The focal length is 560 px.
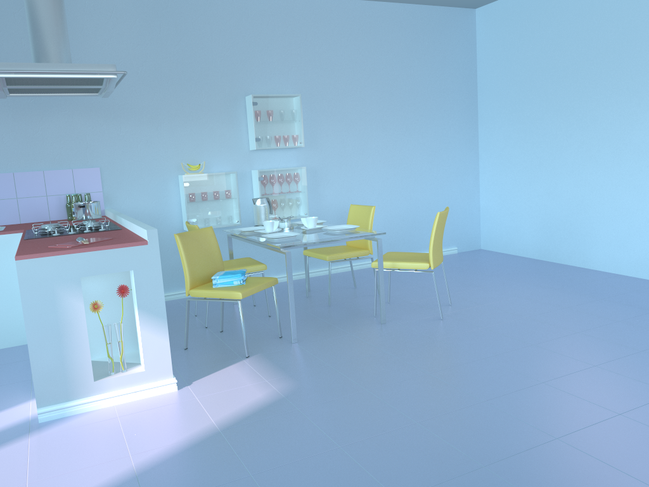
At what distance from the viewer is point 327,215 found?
526cm

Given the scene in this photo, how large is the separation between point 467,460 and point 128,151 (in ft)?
11.5

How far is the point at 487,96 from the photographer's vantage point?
5.77 meters

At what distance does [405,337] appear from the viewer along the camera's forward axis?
132 inches

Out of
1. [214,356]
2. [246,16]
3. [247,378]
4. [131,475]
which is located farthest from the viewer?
[246,16]

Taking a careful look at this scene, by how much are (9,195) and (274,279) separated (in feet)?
7.07

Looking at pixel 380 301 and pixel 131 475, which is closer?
pixel 131 475

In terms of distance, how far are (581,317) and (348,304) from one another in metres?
1.57

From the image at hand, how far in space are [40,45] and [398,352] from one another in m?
2.61

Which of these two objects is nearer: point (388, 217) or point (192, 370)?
point (192, 370)

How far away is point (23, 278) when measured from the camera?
7.93ft

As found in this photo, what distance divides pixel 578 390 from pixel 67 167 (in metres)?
3.73

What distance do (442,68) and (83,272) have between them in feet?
14.1

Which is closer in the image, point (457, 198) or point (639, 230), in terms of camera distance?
point (639, 230)

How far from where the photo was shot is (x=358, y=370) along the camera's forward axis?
9.44 ft

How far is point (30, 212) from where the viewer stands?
414 centimetres

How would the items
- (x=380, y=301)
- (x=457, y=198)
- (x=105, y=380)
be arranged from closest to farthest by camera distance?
(x=105, y=380)
(x=380, y=301)
(x=457, y=198)

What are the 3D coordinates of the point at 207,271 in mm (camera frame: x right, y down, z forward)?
(-720, 170, 3459)

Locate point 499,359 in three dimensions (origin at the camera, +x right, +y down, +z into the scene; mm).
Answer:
(901, 597, 2901)

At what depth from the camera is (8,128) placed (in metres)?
4.03

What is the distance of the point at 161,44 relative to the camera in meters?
4.44

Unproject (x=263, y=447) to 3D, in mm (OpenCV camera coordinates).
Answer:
(-235, 782, 2156)

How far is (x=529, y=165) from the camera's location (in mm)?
5338
